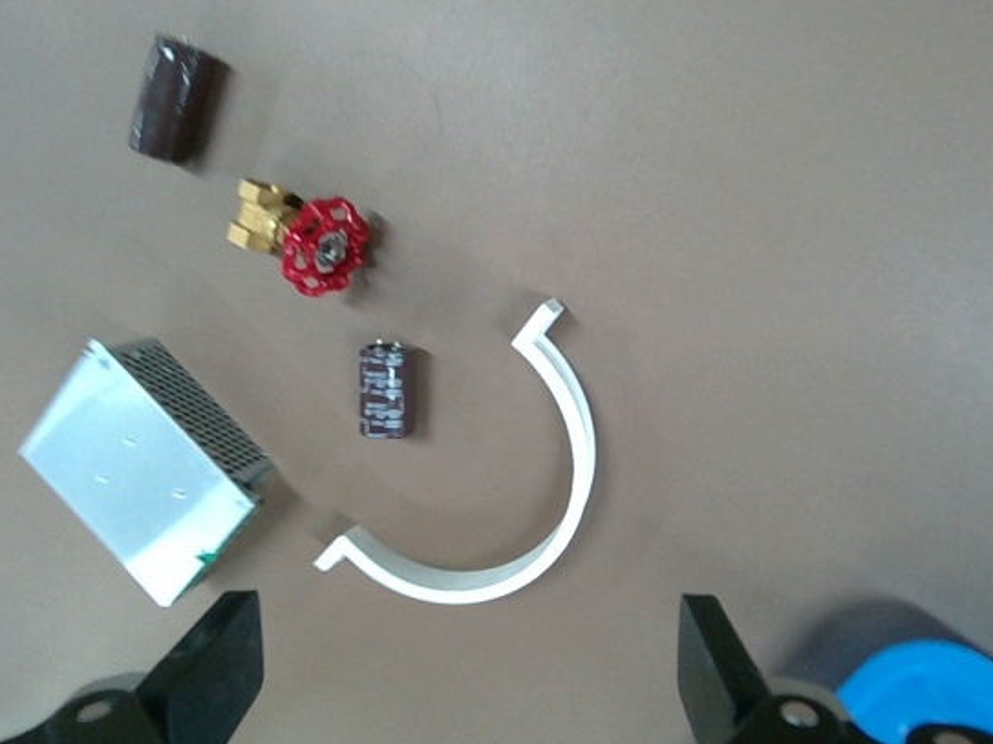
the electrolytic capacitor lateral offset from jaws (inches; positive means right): -2.2
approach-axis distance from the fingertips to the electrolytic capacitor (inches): 8.0
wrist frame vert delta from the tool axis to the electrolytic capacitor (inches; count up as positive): +1.2
